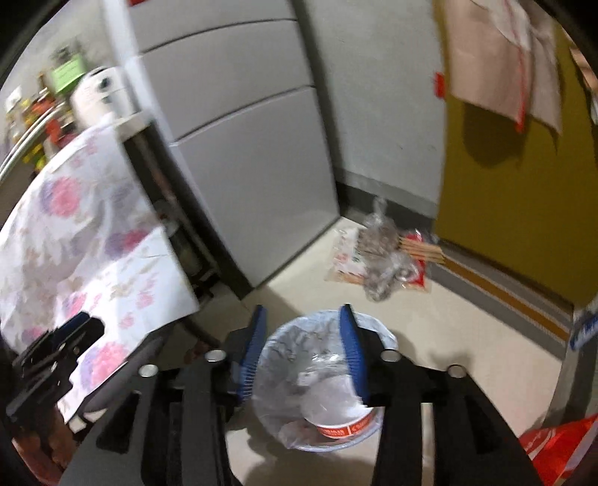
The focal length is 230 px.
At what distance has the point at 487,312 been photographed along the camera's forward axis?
562mm

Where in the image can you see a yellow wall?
(516, 224)

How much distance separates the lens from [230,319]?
807 mm

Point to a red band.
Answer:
(344, 425)

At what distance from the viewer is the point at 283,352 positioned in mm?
443

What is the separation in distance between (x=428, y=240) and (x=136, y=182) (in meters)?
0.97

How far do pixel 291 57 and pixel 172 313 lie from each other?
0.74 metres

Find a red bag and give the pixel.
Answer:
(552, 448)

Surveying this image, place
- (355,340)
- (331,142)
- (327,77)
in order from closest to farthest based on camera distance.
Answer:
(355,340)
(327,77)
(331,142)

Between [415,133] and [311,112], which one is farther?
[311,112]

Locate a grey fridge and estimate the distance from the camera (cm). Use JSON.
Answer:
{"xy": [243, 156], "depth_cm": 59.2}

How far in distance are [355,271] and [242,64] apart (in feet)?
2.44

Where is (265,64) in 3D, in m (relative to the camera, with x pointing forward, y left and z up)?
(0.481, 0.102, 0.537)

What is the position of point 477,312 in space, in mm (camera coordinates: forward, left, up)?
(575, -579, -191)

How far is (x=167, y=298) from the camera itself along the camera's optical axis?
0.949ft

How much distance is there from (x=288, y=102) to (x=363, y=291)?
0.66m

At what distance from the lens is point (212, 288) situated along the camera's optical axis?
0.94 meters

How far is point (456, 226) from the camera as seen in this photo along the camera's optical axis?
631 mm

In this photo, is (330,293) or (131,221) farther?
(330,293)

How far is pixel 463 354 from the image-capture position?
51.1cm

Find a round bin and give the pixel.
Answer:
[384, 335]

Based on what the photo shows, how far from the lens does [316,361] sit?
48.8 centimetres
